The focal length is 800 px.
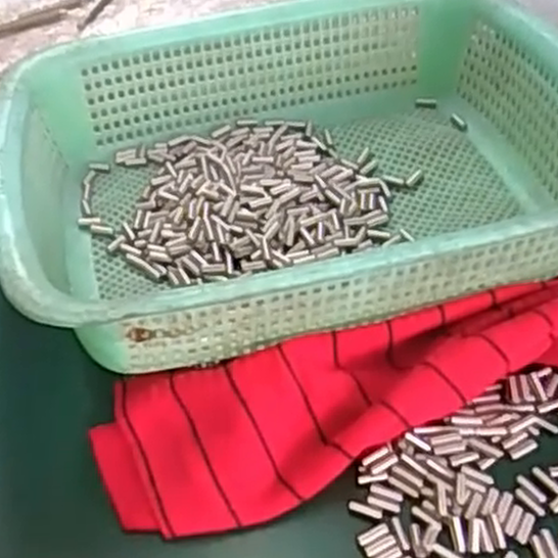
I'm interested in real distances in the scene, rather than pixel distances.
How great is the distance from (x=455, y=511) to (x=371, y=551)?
38mm

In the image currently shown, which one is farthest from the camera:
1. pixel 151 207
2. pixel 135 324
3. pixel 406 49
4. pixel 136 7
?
pixel 136 7

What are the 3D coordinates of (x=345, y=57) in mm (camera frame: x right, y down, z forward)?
(42, -137, 489)

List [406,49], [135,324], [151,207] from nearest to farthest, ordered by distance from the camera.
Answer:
[135,324] < [151,207] < [406,49]

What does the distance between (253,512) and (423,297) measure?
117mm

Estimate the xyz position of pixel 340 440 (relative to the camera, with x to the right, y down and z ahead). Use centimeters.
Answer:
(2.5, 6.6, 34.2)

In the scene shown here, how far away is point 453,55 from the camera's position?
0.487 metres

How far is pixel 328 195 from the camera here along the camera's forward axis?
449 millimetres

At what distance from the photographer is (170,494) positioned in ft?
1.112

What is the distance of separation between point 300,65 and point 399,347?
20.2cm

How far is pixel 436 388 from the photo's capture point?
350 millimetres

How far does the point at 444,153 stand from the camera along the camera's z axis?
47.3cm

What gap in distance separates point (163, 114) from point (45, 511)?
23.6 cm

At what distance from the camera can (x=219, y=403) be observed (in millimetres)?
349

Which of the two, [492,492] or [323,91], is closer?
[492,492]

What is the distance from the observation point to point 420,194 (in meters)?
0.457

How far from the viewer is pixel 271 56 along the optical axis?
477 millimetres

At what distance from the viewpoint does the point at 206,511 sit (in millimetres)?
335

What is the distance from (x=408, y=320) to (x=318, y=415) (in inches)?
2.31

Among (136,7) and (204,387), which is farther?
(136,7)

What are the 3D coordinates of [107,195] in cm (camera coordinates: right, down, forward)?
(-9.9, -4.8, 45.8)

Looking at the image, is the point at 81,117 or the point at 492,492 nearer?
the point at 492,492

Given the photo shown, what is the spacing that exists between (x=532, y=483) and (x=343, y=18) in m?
0.280
